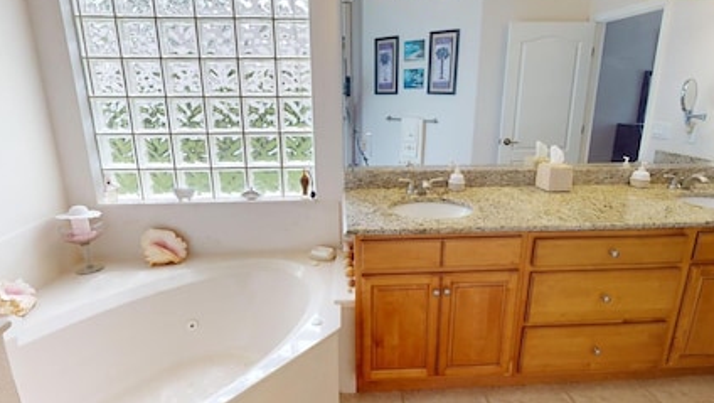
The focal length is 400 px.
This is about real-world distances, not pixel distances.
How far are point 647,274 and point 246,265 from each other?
1817 mm

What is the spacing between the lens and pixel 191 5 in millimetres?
1865

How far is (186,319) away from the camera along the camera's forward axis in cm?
194

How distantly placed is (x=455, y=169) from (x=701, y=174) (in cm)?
134

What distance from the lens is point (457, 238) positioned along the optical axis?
156 cm

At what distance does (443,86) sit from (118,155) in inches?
67.5

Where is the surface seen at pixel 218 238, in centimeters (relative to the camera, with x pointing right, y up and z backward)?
(-73, -19, -213)

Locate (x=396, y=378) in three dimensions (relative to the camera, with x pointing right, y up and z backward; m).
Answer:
(0.17, -0.76, -1.74)

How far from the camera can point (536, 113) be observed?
79.2 inches

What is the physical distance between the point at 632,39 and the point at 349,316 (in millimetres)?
1950

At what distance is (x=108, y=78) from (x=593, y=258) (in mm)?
2360

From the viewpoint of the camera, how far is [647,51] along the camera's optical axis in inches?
77.5

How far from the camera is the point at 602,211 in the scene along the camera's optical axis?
1.67 metres

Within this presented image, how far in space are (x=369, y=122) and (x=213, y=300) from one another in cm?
118

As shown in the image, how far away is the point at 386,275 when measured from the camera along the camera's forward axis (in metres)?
1.59

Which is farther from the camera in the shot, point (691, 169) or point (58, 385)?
point (691, 169)

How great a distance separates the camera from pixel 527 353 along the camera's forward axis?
1.73 meters

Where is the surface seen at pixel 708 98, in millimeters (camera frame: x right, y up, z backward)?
(1849, 544, -2015)

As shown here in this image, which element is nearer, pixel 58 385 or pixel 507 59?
pixel 58 385

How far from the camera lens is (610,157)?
2.09 meters

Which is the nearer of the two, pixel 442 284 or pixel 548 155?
pixel 442 284
